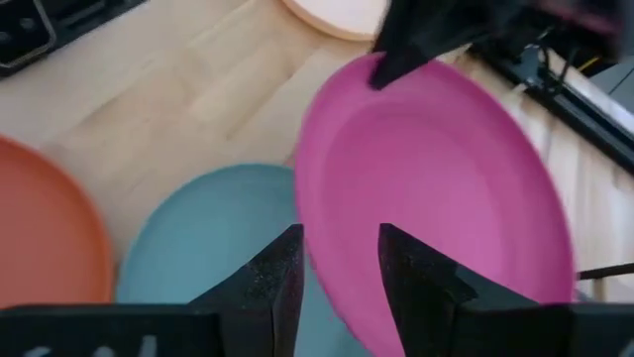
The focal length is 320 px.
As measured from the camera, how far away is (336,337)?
0.236 m

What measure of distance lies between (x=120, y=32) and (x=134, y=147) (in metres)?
0.116

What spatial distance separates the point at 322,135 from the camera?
175mm

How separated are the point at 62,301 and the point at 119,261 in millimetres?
35

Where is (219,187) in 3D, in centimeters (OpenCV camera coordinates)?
(-7.4, 0.6, 24.8)

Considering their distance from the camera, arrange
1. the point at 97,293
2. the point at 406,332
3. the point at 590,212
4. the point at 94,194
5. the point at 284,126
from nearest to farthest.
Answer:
the point at 406,332, the point at 97,293, the point at 94,194, the point at 284,126, the point at 590,212

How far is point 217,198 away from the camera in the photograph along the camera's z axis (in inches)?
9.68

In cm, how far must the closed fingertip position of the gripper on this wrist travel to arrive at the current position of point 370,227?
6.7

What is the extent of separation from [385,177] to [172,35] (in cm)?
24.5

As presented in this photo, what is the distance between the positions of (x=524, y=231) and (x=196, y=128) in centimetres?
25.7

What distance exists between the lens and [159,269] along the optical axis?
0.210 meters

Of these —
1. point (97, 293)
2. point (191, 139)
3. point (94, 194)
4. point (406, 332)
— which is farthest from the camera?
point (191, 139)

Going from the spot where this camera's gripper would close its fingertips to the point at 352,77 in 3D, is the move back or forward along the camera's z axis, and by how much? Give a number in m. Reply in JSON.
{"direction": "forward", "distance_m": 0.081}

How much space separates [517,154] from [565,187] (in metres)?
0.291

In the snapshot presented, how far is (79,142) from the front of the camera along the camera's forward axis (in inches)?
8.97

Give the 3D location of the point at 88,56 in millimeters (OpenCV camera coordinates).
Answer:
(-185, -101, 258)

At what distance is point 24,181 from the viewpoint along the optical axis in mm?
187

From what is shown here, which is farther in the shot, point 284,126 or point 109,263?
point 284,126

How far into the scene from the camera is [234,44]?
32.2 cm

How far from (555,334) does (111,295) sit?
0.220 metres

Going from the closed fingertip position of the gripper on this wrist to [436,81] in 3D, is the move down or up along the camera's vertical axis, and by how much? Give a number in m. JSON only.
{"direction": "up", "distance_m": 0.086}

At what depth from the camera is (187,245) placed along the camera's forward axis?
22.4 cm

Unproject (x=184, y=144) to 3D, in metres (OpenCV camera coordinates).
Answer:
(-0.105, -0.029, 0.258)

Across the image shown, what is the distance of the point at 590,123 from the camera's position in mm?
503

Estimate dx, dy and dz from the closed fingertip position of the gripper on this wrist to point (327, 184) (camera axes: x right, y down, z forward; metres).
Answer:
(-0.004, -0.016, 0.059)

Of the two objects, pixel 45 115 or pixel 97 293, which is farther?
pixel 45 115

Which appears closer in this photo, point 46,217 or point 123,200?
point 46,217
